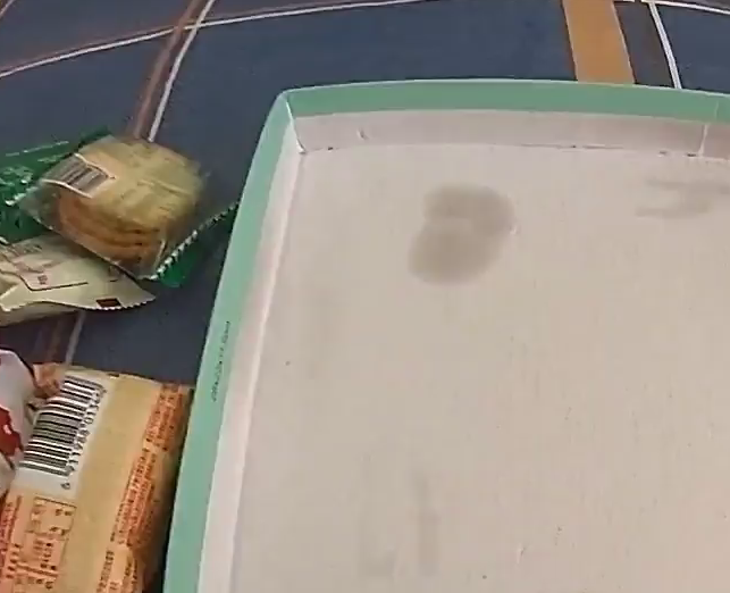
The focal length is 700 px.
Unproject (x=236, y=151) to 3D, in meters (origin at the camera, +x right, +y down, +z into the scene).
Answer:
(-0.055, -0.063, 0.292)

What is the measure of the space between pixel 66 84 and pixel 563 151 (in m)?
0.269

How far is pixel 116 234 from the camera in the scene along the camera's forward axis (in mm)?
232

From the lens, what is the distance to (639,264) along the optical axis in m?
0.229

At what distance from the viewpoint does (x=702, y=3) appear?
326mm

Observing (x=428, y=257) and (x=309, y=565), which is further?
(x=428, y=257)

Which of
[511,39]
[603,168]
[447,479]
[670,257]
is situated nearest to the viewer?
[447,479]

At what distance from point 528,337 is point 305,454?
79mm

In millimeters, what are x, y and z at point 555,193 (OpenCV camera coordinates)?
(69, -40, 252)

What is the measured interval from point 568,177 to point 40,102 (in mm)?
282

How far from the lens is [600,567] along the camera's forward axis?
17.1 cm

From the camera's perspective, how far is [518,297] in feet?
0.744

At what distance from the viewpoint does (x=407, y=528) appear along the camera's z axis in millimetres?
186

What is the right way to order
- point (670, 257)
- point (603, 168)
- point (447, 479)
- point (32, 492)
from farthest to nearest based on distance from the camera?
1. point (603, 168)
2. point (670, 257)
3. point (447, 479)
4. point (32, 492)

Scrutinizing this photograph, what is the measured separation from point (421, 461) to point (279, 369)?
0.056 m

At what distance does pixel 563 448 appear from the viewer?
0.634ft

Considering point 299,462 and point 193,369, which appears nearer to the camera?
point 299,462

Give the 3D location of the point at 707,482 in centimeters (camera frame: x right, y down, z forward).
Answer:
(10.0, 5.1, 18.0)

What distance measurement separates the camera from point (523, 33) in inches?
12.40

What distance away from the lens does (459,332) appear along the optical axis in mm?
222

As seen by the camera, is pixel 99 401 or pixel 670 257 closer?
pixel 99 401

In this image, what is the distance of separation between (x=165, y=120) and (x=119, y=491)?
198mm

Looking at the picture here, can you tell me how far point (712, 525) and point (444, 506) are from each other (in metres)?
0.078
